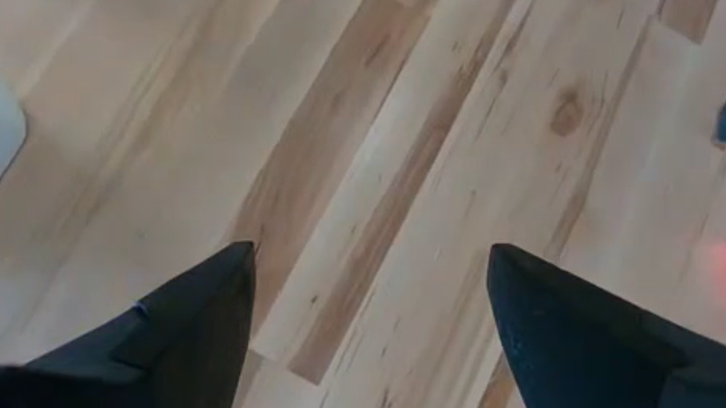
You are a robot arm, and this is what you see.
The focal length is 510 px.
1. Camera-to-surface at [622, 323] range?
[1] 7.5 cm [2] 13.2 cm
1
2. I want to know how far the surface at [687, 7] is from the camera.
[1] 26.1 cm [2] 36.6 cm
2
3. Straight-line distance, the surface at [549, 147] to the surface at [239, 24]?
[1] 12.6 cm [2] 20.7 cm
2
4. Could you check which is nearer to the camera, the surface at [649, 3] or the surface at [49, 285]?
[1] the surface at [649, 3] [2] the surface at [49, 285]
2
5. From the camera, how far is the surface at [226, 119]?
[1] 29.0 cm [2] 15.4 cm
1
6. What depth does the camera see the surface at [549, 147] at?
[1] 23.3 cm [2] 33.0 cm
2
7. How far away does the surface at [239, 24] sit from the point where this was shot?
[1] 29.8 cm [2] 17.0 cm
1
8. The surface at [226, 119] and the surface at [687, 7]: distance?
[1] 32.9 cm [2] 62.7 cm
1
